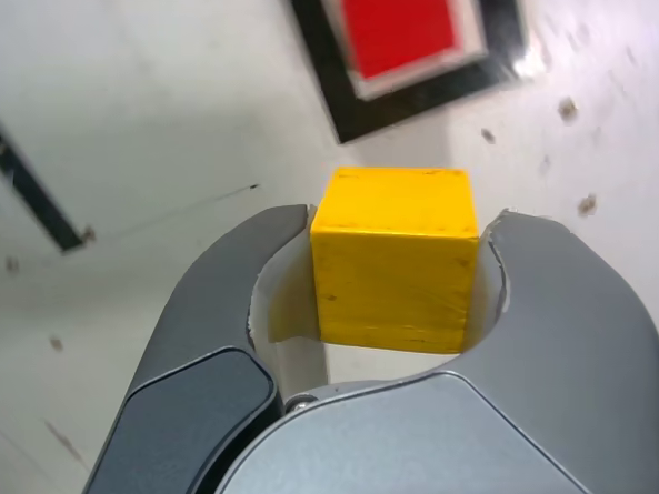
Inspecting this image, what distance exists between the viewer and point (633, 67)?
20.4 centimetres

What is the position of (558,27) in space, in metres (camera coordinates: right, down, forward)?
(0.103, -0.099, 0.197)

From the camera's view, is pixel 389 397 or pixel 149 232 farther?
pixel 149 232

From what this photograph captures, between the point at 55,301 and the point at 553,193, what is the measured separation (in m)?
0.319

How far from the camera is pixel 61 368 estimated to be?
0.320m

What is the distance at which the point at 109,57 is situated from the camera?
21.2 centimetres

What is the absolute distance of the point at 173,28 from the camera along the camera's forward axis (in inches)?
8.03

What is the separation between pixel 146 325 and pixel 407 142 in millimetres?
211

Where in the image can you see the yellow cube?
(395, 256)

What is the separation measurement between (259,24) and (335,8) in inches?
1.41

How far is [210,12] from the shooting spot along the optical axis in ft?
0.657

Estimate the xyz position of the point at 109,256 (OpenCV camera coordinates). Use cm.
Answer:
(-13.9, 0.6, 26.9)

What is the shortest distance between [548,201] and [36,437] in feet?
1.433

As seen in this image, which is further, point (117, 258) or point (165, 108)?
point (117, 258)

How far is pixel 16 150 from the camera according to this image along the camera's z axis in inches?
9.34

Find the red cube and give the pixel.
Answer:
(397, 27)

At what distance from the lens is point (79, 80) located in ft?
0.714

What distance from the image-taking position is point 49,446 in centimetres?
36.8

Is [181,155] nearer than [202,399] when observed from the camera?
No
